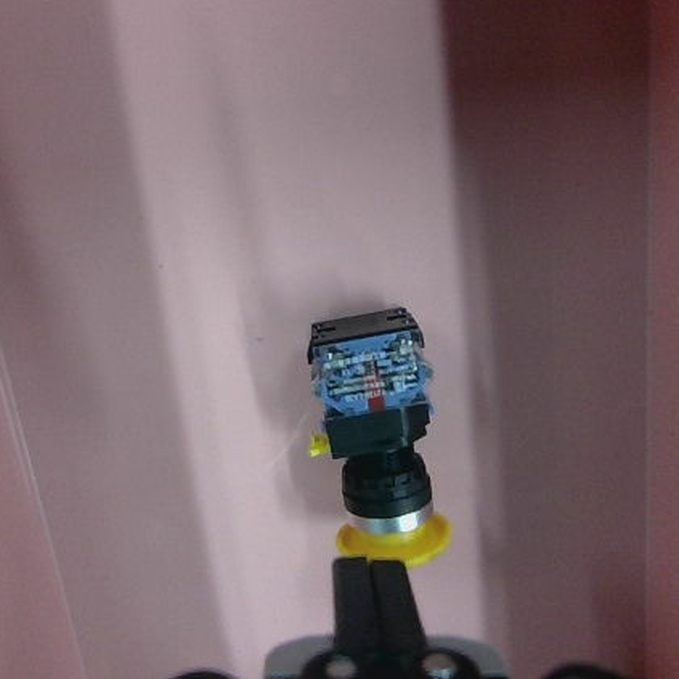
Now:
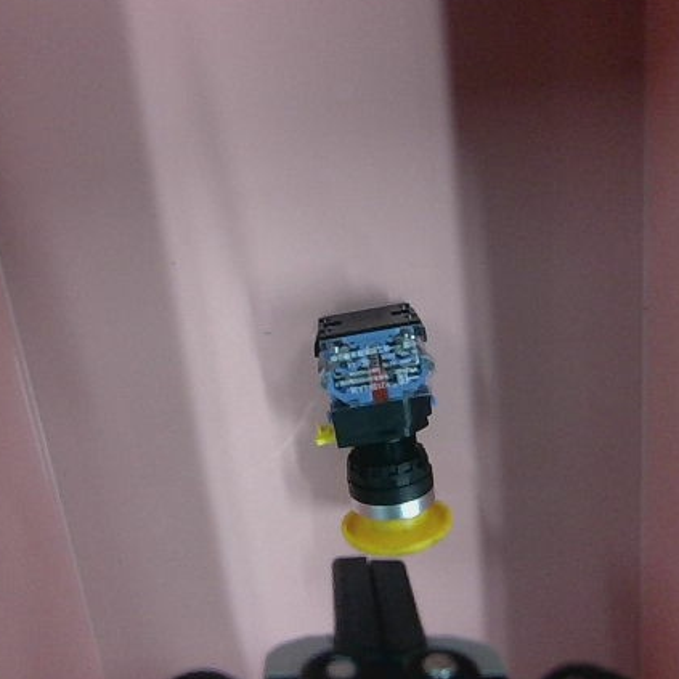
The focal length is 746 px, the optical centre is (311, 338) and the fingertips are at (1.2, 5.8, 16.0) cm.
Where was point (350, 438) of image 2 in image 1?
[345, 448]
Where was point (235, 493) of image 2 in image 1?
[225, 506]
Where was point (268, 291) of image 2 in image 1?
[260, 296]
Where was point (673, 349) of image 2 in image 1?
out of view
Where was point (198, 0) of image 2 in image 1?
out of view
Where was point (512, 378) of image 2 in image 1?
[513, 384]
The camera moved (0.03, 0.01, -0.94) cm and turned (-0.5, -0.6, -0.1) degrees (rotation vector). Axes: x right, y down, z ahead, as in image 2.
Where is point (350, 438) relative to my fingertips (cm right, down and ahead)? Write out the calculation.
Match in image 1: (345, 448)
Lens distortion: small
Without the rotation = (345, 448) rotated by (0.5, 0.6, 0.1) degrees = (353, 441)
Shift in x = 353 - 350 = 3 px, too small to triangulate
Depth: about 23.2 cm
Right of the camera = (x - centre x) * depth / focal length = (350 - 311) * 23.2 / 746 = 1.2 cm
Down from the camera = (y - centre y) * depth / focal length = (438 - 338) * 23.2 / 746 = 3.1 cm
From the fingertips = (right, down, depth) - fingertips = (1.2, 3.1, 23.2) - (1.2, 5.8, 16.0) = (0.0, -2.7, 7.2) cm
Between the fingers? no
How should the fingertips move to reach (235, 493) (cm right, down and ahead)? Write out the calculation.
Match in image 1: (225, 506)
Lens distortion: small
Without the rotation = (225, 506) rotated by (0.5, 0.6, 0.1) degrees = (233, 499)
Shift in y = 499 - 493 = 6 px, too small to triangulate
Depth: about 27.2 cm
Right of the camera = (x - centre x) * depth / focal length = (235 - 311) * 27.2 / 746 = -2.8 cm
Down from the camera = (y - centre y) * depth / focal length = (493 - 338) * 27.2 / 746 = 5.7 cm
From the fingertips = (right, down, depth) - fingertips = (-2.8, 5.7, 27.2) - (1.2, 5.8, 16.0) = (-4.0, -0.1, 11.2) cm
Between the fingers? no
